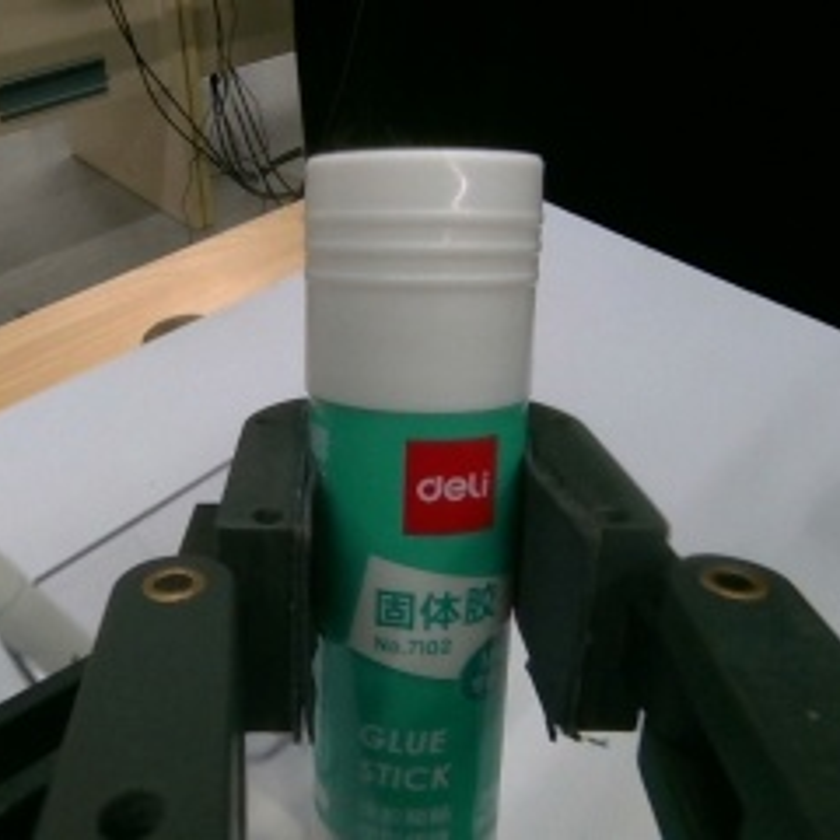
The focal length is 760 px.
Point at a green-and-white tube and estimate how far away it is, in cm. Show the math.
Position in the image: (421, 215)
Edges: (323, 493), (516, 493)
Size in pixels = 516 - 323 = 193 px
Actual size ~ 2.1 cm
Depth = focal length * actual size / size in pixels = 760 * 2.1 / 193 = 8.3 cm
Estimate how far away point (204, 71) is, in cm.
162.0
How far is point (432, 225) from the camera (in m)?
0.08
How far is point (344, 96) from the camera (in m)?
1.52
